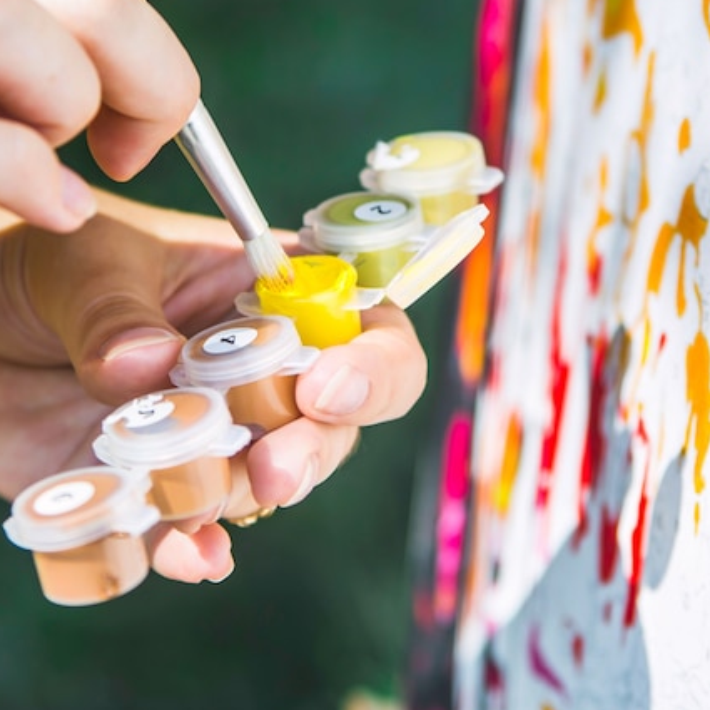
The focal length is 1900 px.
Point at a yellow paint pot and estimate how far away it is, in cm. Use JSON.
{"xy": [431, 172], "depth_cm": 44.2}
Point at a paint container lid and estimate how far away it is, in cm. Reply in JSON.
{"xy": [169, 430], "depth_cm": 36.2}
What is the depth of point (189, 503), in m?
0.37
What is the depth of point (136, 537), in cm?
35.5
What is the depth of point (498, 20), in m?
0.62
